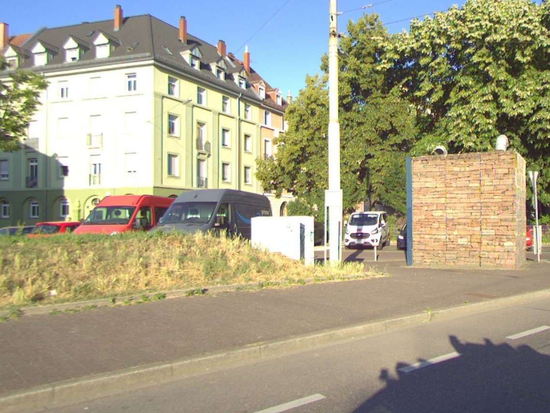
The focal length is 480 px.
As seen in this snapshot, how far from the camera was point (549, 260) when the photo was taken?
16037 mm

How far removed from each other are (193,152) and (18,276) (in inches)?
1450

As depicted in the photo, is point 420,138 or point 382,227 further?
point 420,138

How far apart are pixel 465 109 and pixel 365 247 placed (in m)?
9.60

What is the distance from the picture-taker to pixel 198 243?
10.7 m

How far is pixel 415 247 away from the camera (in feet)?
50.7

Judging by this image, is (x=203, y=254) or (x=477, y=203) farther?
(x=477, y=203)

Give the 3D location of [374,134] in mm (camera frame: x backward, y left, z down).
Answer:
(-30824, -6576, -4515)

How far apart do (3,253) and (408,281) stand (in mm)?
7606

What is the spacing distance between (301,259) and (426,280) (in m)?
3.44

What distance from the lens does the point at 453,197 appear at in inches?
581

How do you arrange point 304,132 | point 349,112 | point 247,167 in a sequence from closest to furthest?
1. point 349,112
2. point 304,132
3. point 247,167

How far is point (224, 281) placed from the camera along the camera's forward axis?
9.21 meters

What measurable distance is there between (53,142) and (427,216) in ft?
125

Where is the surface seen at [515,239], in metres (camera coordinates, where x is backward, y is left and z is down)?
(-13.66, -7.24, 0.95)

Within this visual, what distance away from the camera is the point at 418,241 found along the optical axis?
15.4 meters

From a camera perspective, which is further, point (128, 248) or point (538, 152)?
point (538, 152)

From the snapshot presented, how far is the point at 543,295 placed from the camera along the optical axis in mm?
8604

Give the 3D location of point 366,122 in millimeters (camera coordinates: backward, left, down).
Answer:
(-31640, -6147, -5390)

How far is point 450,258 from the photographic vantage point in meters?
14.8

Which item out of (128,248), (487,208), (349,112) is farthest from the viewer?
(349,112)

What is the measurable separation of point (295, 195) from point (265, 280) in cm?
2405

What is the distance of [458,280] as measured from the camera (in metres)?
10.3
